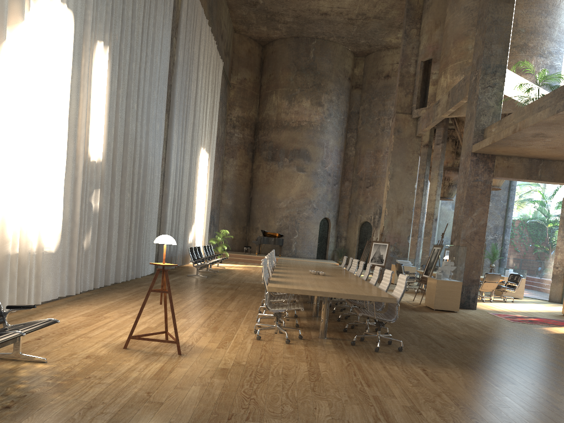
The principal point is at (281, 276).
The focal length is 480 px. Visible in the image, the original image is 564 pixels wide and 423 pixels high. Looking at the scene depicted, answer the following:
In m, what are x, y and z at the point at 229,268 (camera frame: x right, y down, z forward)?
(-1.97, -0.32, 18.34)

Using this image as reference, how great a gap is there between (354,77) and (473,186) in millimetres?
17146

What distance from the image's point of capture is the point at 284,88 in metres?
25.1

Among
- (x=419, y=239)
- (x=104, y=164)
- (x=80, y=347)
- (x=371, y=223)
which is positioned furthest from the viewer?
(x=371, y=223)

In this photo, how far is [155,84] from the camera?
38.6 ft

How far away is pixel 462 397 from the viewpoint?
15.3 ft

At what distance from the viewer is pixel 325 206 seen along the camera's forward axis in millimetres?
25875

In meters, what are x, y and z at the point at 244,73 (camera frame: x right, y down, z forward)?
(-1.98, -10.68, 25.42)

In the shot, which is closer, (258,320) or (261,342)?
(261,342)

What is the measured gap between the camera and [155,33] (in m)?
11.2

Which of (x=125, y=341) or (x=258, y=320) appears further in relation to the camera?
(x=258, y=320)

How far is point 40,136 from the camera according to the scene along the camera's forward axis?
670 cm

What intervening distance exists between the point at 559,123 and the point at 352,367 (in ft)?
21.3

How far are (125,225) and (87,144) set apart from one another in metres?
2.59

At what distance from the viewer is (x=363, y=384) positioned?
4824mm

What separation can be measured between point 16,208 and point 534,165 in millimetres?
11278

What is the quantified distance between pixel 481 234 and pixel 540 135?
299 cm

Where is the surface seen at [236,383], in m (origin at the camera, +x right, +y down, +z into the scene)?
(-0.42, 0.98, 4.48)

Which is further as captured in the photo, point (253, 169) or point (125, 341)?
point (253, 169)

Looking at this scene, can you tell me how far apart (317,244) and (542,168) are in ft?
48.3

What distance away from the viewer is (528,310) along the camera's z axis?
13.3 m

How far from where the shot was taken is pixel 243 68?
25.3 m

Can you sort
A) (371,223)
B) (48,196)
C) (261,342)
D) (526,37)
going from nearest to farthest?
(261,342), (48,196), (526,37), (371,223)
